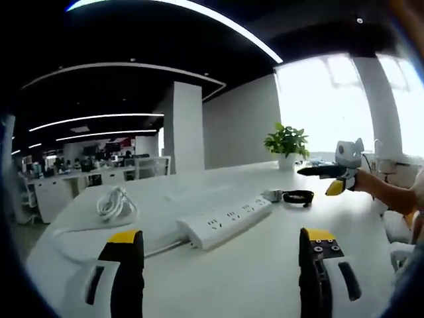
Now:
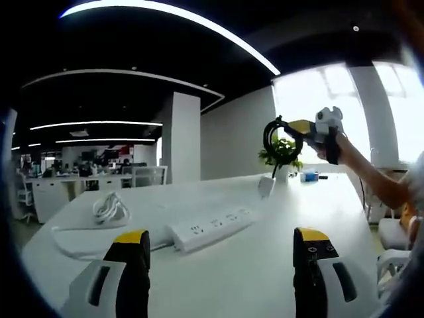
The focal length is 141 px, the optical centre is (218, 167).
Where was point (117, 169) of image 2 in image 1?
[120, 161]
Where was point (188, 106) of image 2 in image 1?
[189, 95]
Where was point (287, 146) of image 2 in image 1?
[293, 134]
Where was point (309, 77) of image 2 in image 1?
[312, 66]
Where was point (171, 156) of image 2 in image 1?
[174, 146]
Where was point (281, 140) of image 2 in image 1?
[287, 127]
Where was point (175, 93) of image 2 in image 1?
[175, 82]
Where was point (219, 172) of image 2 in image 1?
[223, 161]
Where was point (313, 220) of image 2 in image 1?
[327, 210]
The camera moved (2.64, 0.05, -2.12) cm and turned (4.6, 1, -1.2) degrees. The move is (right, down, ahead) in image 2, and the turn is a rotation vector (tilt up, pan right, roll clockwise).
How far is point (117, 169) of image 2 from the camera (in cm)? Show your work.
In image 1: (120, 161)
Lens distortion: too large to triangulate
Estimated depth ≈ 388.4 cm
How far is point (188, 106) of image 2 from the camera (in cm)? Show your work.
In image 1: (189, 95)
Lens distortion: too large to triangulate
Estimated depth ≈ 291.1 cm
